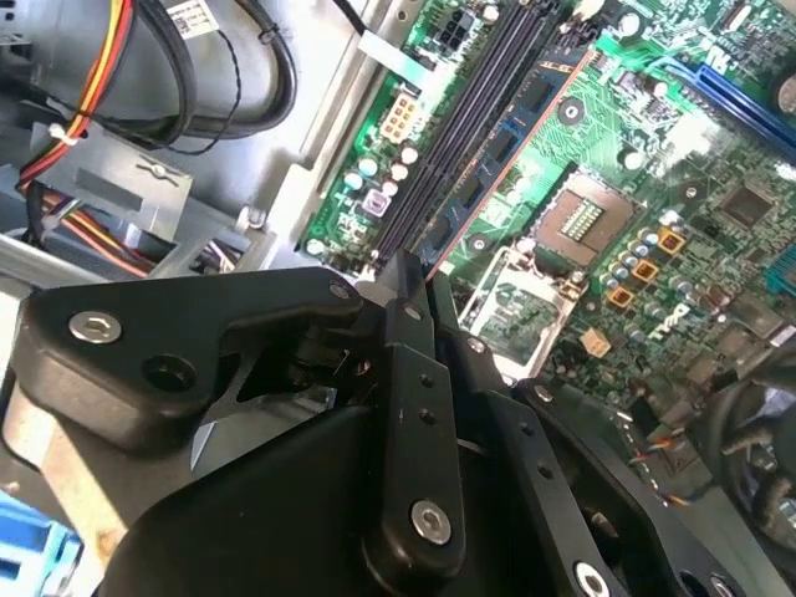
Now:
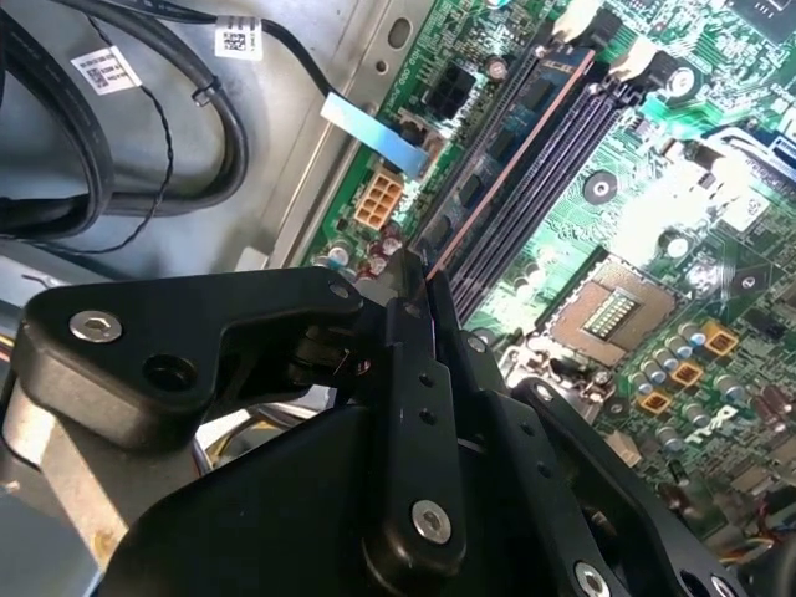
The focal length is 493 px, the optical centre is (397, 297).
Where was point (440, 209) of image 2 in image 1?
[447, 129]
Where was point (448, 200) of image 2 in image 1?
[452, 122]
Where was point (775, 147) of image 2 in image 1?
[701, 74]
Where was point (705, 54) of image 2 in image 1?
[647, 2]
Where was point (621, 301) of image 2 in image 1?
[590, 208]
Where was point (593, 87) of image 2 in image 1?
[563, 27]
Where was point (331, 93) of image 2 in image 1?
[366, 31]
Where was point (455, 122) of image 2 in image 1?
[459, 57]
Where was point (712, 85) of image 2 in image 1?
[653, 27]
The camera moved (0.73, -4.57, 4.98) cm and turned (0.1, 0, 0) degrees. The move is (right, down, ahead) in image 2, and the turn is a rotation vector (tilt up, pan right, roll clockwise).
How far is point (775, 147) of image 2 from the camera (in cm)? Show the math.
In image 1: (701, 74)
Lens distortion: small
Corrected for the turn = (701, 74) rotated by (-0.1, 0, 0) degrees = (701, 75)
Disparity in x = 701 - 775 = -74 px
Pixels from centre = 701 - 397 = 304 px
Depth = (focal length * move right - pixels from centre * move ahead) / disparity = (493 * 0.73 - 304 * 4.98) / (-74) = (359.89 - 1513.92) / (-74) = -1154.03 / (-74) = 15.6 cm
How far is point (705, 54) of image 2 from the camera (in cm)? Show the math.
In image 1: (647, 2)
Lens distortion: small
Corrected for the turn = (647, 2) rotated by (-0.1, 0, 0) degrees = (647, 3)
Disparity in x = 647 - 705 = -58 px
Pixels from centre = 647 - 397 = 250 px
Depth = (focal length * move right - pixels from centre * move ahead) / disparity = (493 * 0.73 - 250 * 4.98) / (-58) = (359.89 - 1245) / (-58) = -885.11 / (-58) = 15.3 cm
